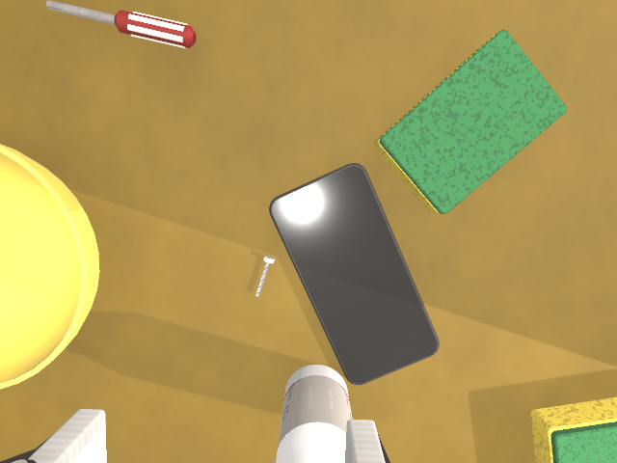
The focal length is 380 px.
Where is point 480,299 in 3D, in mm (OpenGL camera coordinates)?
(118, -47, -263)

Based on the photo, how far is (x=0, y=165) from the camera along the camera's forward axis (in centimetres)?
23.4

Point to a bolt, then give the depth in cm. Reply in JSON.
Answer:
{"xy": [268, 261], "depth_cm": 25.4}

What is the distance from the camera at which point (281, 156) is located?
9.92 inches

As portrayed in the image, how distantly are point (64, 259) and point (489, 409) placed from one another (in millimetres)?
313

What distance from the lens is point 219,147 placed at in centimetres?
25.2

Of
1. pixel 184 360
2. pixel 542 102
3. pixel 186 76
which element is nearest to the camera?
pixel 542 102

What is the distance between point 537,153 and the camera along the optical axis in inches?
9.83

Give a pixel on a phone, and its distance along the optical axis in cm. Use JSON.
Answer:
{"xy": [355, 274], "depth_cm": 25.4}

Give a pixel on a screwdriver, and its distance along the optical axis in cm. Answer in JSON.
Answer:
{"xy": [136, 24], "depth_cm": 23.0}

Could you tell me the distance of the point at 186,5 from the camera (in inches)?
9.46

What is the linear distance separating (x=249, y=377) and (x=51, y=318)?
0.451ft

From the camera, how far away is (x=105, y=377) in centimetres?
27.4

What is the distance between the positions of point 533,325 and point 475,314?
0.04 metres

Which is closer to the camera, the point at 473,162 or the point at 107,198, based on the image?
the point at 473,162

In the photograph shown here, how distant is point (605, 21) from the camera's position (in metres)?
0.24

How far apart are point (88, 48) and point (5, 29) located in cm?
5.3

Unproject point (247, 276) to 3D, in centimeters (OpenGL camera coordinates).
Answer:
(-4.2, -3.1, -26.3)

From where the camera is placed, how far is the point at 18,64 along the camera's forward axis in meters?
0.25

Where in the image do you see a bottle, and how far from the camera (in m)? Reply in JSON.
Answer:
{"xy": [314, 417], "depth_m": 0.211}

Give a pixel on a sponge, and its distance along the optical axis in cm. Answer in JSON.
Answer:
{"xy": [470, 124], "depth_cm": 21.9}
